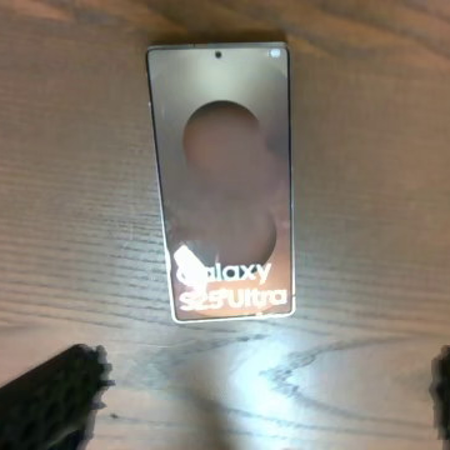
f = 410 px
[request] What's the physical length of the phone? I need it in centimetres. A rough figure will do. Number only.
[reply] 16
[request] How much is the width of the phone? I need it in centimetres. A rough figure will do. Number only.
[reply] 8
